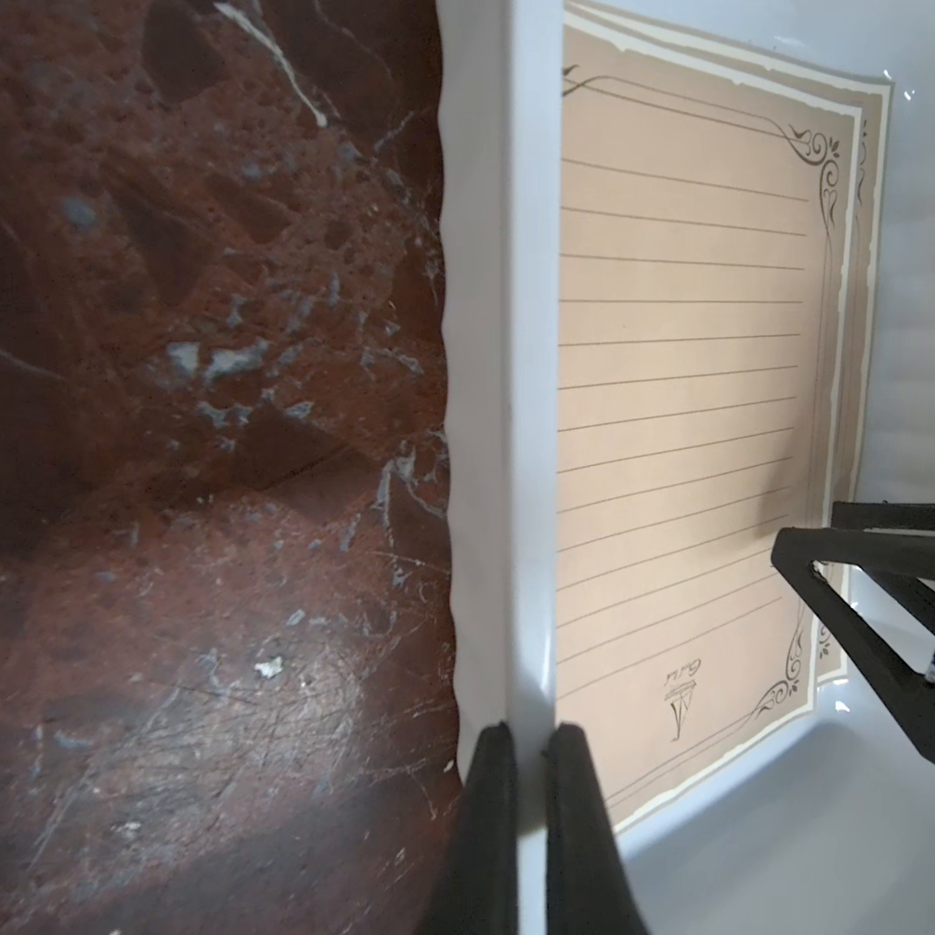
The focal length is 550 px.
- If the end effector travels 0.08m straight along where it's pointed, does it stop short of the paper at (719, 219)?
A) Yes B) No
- A) Yes
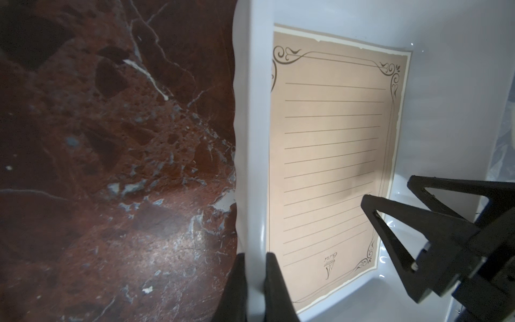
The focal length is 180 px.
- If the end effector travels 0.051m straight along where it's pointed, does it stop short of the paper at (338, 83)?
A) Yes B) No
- A) Yes
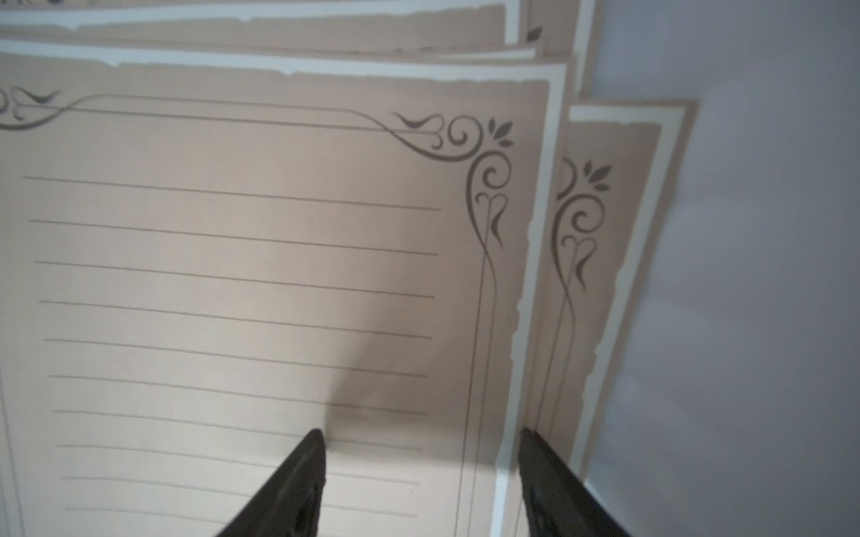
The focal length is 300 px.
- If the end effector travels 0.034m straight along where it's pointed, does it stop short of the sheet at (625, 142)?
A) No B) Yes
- A) No
